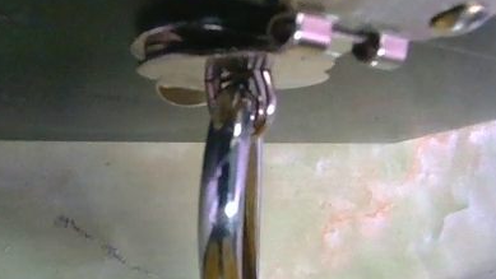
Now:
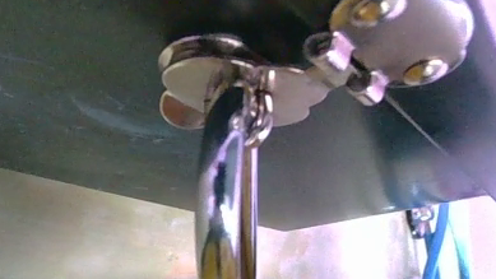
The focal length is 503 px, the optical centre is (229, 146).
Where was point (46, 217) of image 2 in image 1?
[174, 190]
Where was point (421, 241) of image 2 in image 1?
out of view
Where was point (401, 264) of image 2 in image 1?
out of view
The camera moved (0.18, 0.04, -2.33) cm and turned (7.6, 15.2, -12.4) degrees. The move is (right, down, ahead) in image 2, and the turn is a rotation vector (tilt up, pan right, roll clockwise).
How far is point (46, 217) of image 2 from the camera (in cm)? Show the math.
Same point in image 1: (174, 190)
Lens distortion: small
Without the rotation = (174, 190) rotated by (-7.6, -15.2, 12.4) degrees = (13, 234)
Disparity in x = 13 − 46 = -33 px
Pixels from centre = 13 − 229 = -216 px
Depth = (focal length × move right − pixels from centre × move ahead) / disparity = (503 × 0.18 − (-216) × (-2.33)) / (-33) = (90.54 − 503.28) / (-33) = -412.74 / (-33) = 12.5 cm
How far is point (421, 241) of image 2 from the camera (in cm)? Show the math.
Same point in image 1: out of view, so can't triangulate
Depth by eye ≈ 39.4 cm
